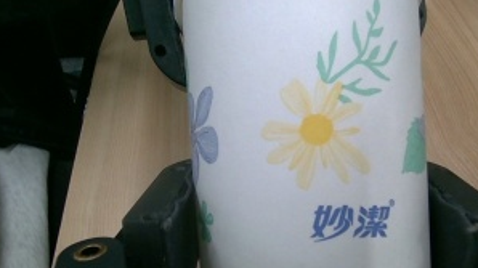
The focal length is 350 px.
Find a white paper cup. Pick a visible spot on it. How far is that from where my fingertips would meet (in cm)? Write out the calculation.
Where the fingertips would meet: pixel (301, 185), depth ≈ 11.2 cm
White paper cup: pixel (303, 40), depth ≈ 7.0 cm
Ahead = object depth - fingertip depth = 7.0 - 11.2 = -4.2 cm
Right of the fingertips ≈ -0.3 cm
Down from the fingertips ≈ -3.2 cm
Total distance = √(ahead² + right² + down²) = √((-4.2)² + (-0.3)² + (-3.2)²) = 5.3 cm
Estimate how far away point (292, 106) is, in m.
0.071
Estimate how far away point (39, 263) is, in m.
0.238
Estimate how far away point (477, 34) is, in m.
0.288
